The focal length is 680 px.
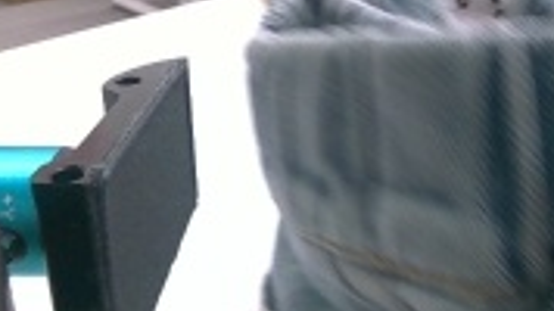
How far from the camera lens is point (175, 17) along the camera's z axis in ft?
1.922

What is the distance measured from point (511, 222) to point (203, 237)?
21.1cm

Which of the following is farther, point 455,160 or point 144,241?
point 455,160

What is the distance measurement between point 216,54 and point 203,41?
0.030 m

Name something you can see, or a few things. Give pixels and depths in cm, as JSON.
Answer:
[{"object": "denim", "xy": [421, 113], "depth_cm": 12.2}]

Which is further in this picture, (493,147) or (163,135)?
(493,147)

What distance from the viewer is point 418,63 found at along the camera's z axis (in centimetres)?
11.6

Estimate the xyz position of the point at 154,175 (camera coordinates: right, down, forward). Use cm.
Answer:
(-1.6, 0.3, 9.2)

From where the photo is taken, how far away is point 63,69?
462mm

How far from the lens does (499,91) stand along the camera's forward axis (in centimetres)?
11.2

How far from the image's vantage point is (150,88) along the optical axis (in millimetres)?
96

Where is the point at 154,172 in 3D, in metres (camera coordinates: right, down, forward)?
(-0.016, 0.002, 0.092)

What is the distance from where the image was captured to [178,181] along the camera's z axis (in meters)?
0.102

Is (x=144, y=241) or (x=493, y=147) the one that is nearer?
(x=144, y=241)

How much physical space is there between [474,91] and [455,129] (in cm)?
1.3

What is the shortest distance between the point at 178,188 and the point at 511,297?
0.074 meters

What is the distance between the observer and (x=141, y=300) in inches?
3.45

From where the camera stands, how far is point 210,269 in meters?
0.303
